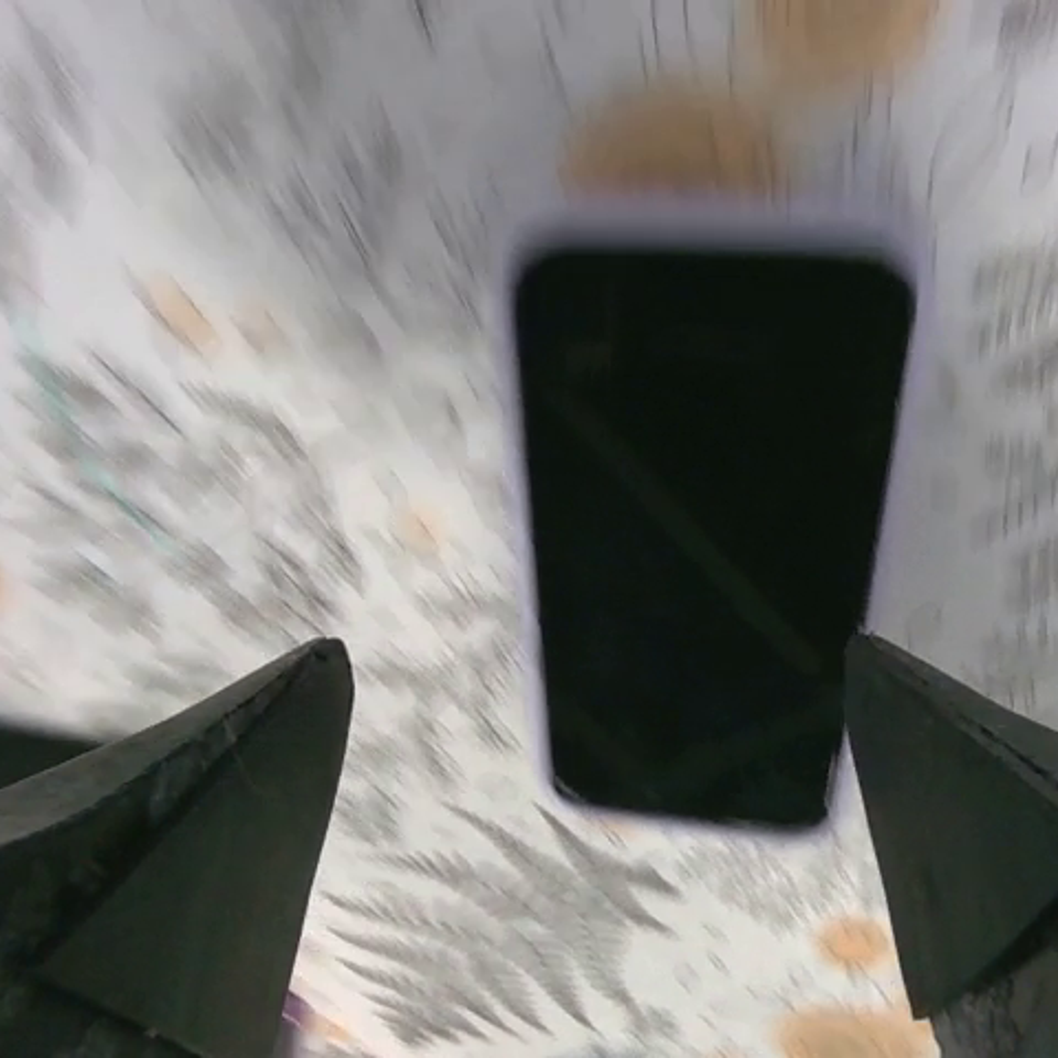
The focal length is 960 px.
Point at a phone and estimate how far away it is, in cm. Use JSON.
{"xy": [710, 329], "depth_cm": 17.5}
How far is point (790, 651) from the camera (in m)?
0.20
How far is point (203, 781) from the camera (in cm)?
9.3
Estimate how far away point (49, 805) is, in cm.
8.3
